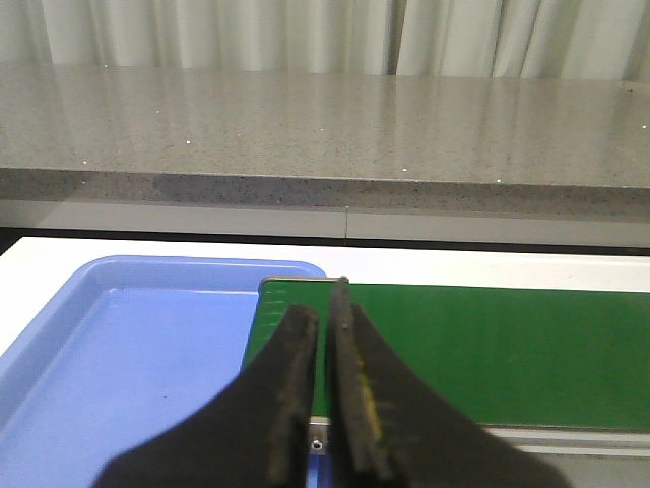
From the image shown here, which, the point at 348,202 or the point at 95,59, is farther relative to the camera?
the point at 95,59

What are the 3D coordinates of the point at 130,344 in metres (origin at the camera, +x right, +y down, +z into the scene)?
(-0.181, 0.113, 0.464)

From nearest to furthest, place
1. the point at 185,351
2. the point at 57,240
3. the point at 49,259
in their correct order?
the point at 185,351 → the point at 49,259 → the point at 57,240

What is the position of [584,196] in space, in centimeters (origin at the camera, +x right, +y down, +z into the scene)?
(30.3, -2.9, 58.8)

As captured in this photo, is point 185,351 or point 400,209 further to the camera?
point 400,209

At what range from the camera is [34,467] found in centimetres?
34.9

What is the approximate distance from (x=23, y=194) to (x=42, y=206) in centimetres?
2.5

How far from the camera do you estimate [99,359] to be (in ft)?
1.461

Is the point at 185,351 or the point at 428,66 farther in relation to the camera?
the point at 428,66

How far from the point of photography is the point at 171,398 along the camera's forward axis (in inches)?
16.01

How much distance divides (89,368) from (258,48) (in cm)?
86.2

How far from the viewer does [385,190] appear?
59.9cm

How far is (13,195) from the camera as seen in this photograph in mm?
619

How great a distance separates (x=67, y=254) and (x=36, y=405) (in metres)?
0.244

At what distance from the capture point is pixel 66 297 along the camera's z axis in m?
0.478

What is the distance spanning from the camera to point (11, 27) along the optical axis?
3.733ft

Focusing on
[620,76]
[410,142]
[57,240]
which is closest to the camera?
[57,240]

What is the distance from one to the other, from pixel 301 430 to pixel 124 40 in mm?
1209

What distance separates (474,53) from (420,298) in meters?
0.856

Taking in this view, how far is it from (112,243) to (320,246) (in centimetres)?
26.1

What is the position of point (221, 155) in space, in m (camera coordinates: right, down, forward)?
(-0.137, -0.087, 0.655)

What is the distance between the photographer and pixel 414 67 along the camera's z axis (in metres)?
1.155

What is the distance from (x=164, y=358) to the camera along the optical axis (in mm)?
447
